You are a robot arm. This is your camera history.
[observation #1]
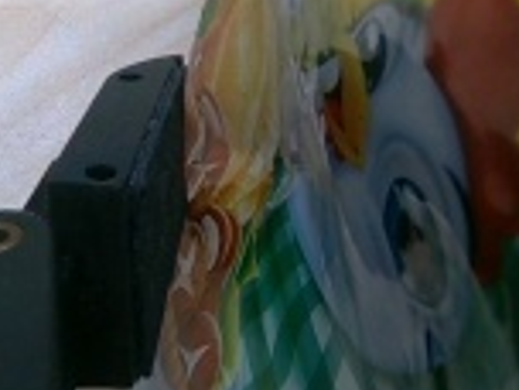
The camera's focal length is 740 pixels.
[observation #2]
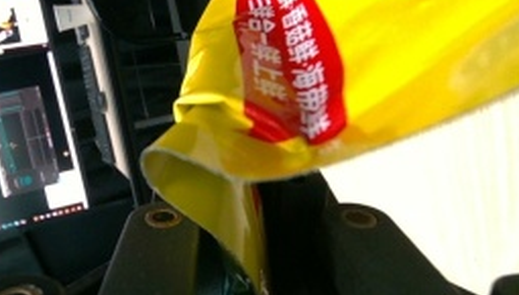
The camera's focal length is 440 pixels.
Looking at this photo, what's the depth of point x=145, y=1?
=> 117.5 centimeters
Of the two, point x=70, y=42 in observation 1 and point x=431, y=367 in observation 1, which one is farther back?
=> Point x=70, y=42 in observation 1
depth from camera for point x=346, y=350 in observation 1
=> 7.4 centimeters
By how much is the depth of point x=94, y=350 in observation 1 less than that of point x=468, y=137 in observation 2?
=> 22.8 centimeters
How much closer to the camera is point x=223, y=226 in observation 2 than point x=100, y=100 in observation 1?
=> 2.2 centimeters
